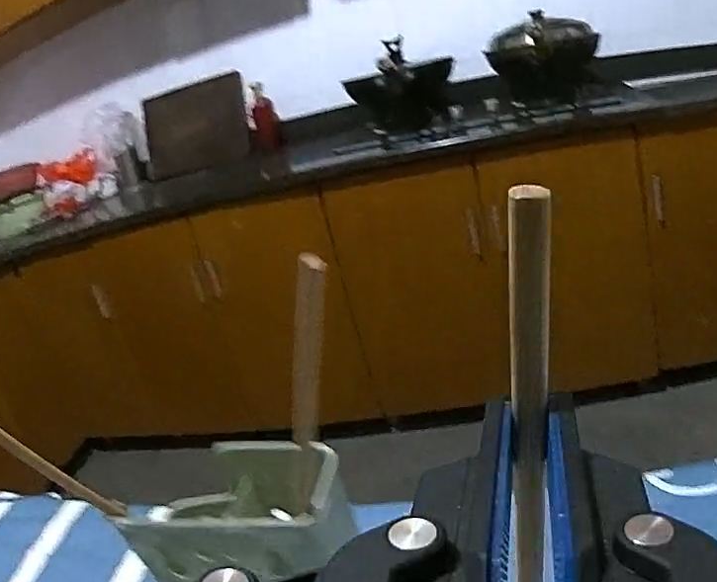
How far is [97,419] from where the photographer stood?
2.011 m

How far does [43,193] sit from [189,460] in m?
1.184

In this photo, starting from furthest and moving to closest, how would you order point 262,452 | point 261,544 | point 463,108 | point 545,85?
point 463,108 > point 545,85 > point 262,452 > point 261,544

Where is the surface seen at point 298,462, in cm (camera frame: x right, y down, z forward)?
(-3.7, 9.5, 33.3)

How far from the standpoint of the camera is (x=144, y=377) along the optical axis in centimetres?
186.3

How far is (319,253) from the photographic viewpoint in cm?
154.9

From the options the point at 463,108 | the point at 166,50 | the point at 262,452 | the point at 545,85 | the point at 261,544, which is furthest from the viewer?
the point at 166,50

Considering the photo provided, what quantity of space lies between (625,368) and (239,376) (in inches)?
42.74

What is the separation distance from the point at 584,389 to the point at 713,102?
82.6 centimetres

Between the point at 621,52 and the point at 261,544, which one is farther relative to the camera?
the point at 621,52

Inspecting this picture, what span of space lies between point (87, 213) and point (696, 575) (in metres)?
2.162

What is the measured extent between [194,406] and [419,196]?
38.85 inches

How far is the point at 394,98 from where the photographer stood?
1550 mm

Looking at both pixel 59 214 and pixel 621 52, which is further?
pixel 59 214

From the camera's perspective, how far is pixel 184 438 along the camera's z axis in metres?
1.962

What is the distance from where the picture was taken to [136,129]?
2.166m

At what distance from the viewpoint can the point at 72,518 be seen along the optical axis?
1.863ft

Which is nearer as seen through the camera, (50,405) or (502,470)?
(502,470)

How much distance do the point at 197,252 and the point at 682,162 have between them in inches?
49.70

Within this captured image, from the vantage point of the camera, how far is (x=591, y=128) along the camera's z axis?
1.277m

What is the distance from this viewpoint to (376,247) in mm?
1506

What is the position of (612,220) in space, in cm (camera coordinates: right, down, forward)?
(59.3, -16.6, 134.1)

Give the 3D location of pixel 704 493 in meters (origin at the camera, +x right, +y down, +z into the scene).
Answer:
(0.242, 0.154, 0.376)
